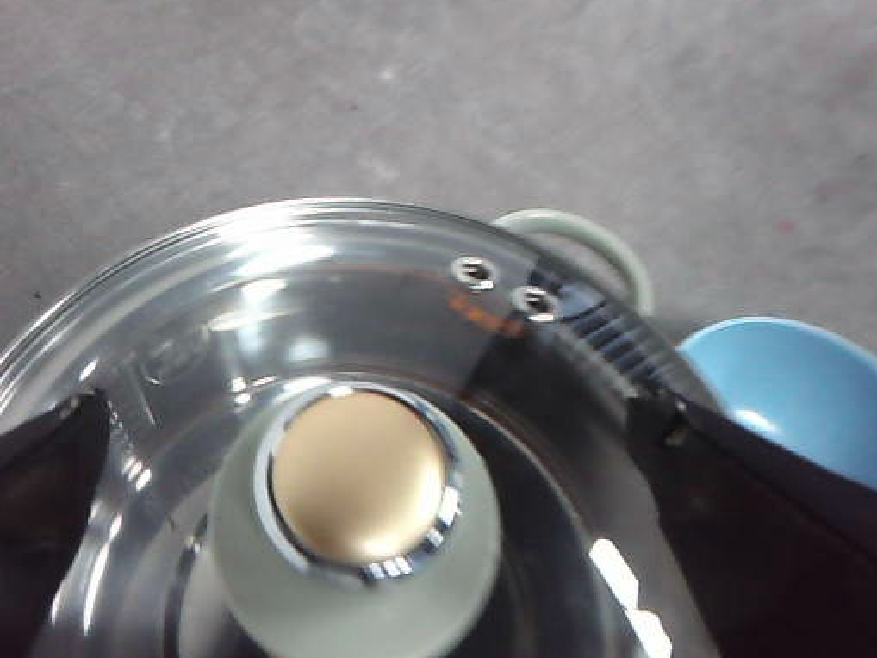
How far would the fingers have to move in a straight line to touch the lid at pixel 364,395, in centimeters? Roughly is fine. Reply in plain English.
The gap is 5 centimetres.
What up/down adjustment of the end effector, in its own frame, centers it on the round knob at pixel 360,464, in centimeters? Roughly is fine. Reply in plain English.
Move the gripper 3 centimetres down.
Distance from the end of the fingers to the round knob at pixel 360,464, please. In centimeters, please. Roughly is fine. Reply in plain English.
Something like 5 centimetres.
